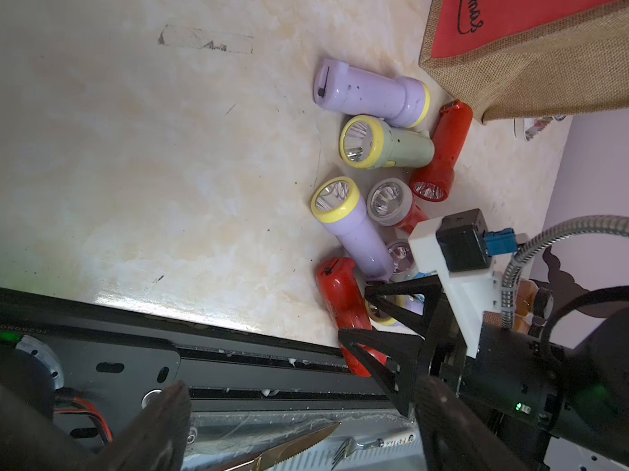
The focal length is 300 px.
### With the point at (173, 331) as zero, what's the depth of the point at (369, 333) (centimetres)?
3.8cm

### At what distance from the camera does the point at (621, 192) appear (centimetres)?
75.5cm

### Compute the norm of the vector from the point at (621, 192) to the point at (369, 333). I need it in centimetres.
86.0cm

### Need depth of the point at (390, 450) from the camera. I need it in centimetres.
43.6cm

### What's the camera's distance to the point at (575, 36) (centimetres)?
30.2cm

### Can you tell how far the point at (324, 355) is from the camera (centimetres)?
32.9cm

